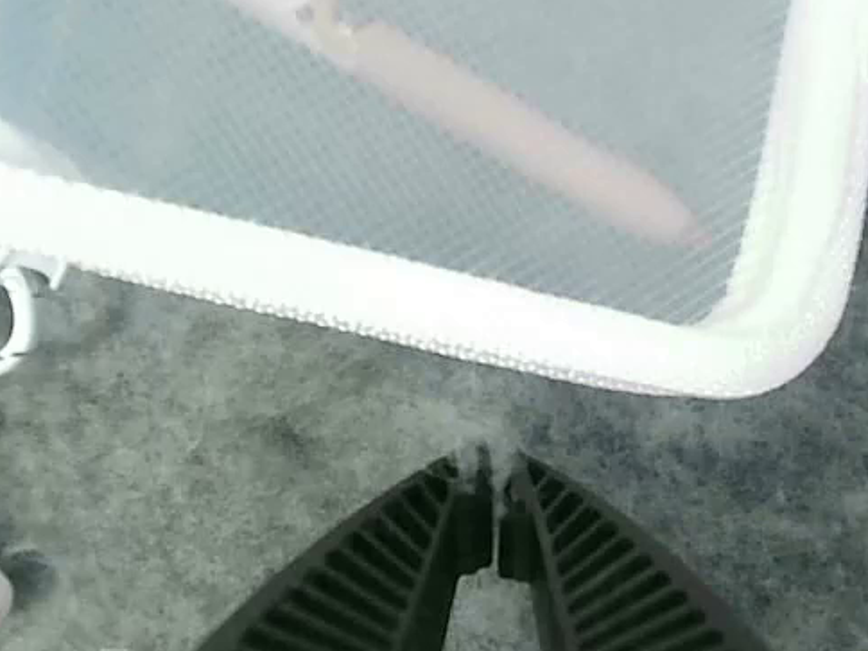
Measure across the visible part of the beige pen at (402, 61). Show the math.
Real size ≈ 1.1 cm
Opposite edges: (383, 94), (415, 40)
Size in the image = √((415 − 383)² + (94 − 40)²) = 63 px
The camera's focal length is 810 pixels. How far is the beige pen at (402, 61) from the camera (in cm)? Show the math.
Depth = focal length × real size / size in the image = 810 × 1.1 / 63 = 14.1 cm
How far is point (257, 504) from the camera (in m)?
0.14
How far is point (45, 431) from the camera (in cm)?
14.0
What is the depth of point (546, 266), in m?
0.14
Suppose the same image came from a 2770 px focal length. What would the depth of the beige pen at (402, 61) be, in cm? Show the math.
Depth = focal length × real size / size in the image = 2770 × 1.1 / 63 = 48.4 cm
